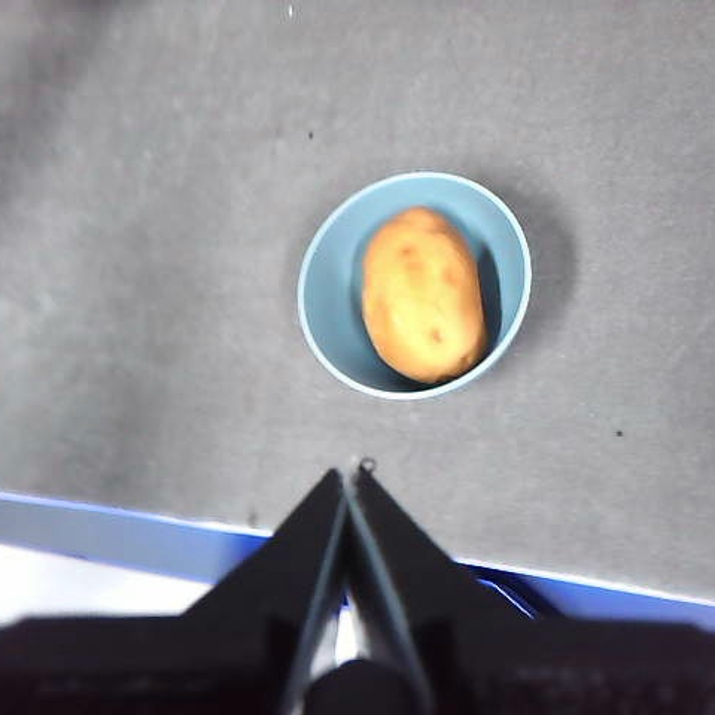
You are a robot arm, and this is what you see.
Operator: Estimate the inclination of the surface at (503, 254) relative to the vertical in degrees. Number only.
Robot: 22
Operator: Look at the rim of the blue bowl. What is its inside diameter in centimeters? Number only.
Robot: 11.5
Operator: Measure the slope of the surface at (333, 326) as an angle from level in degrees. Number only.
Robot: 64
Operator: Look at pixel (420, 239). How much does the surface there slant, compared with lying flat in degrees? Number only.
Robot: 17
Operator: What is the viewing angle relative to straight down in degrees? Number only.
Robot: 23
